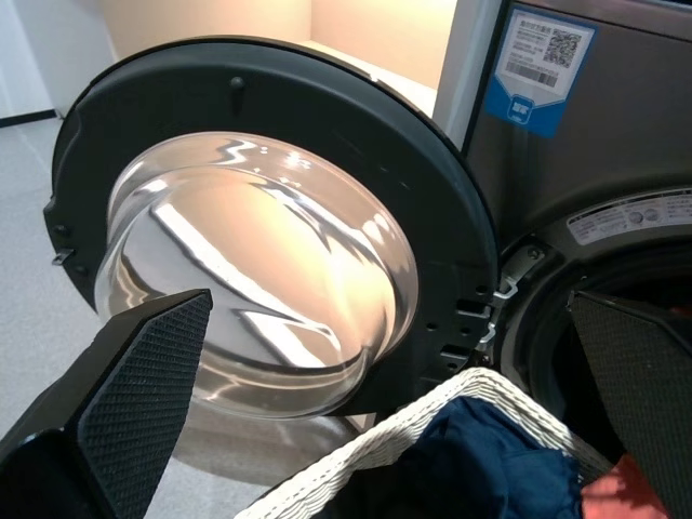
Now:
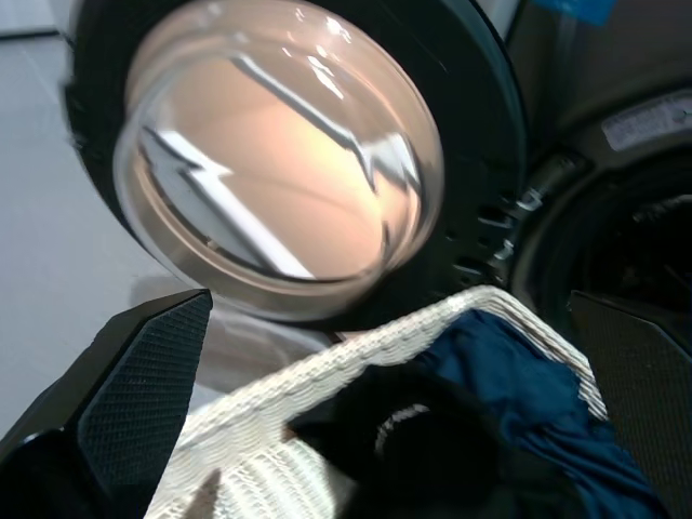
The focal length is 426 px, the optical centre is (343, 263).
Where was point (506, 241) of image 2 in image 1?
[489, 324]
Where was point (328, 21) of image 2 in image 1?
[289, 154]
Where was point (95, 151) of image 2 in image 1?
[78, 263]
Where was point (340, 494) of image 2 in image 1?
out of view
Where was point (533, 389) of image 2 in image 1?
[527, 485]
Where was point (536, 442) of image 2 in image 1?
out of view
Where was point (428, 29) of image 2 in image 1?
[387, 154]
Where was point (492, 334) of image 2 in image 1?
[482, 425]
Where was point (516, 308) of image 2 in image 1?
[506, 388]
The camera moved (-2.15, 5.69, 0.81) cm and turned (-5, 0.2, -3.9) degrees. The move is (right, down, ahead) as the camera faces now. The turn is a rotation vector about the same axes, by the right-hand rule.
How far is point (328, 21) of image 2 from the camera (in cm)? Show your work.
Same point in image 1: (289, 154)
Lens distortion: small
Corrected for the turn = (289, 154) rotated by (5, -0.2, 3.9) degrees = (295, 110)
Parallax in y = 110 − 21 = 89 px
Pixels from centre = 110 − 263 = -153 px
Depth = (focal length × move down − pixels from centre × move ahead) / parallax = (426 × 5.69 − (-153) × 0.81) / 89 = (2423.94 − (-123.93)) / 89 = 2547.87 / 89 = 28.6 cm
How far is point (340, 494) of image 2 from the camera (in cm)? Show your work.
Same point in image 1: out of view, so can't triangulate
Estimated depth ≈ 31.3 cm
